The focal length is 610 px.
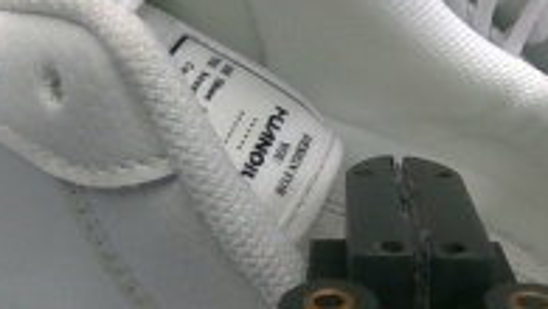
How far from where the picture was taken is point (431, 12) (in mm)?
120

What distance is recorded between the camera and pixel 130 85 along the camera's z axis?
96mm

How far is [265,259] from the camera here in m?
0.096

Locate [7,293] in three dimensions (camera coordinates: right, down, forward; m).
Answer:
(-0.052, 0.028, 0.124)

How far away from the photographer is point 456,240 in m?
0.086

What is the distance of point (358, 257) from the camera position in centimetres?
8.4

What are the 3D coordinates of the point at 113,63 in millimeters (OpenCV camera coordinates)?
(-23, -13, 95)

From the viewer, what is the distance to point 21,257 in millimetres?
117

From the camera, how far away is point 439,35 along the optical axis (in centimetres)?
12.1

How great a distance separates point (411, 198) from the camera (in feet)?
0.333

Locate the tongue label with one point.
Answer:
[271, 158]
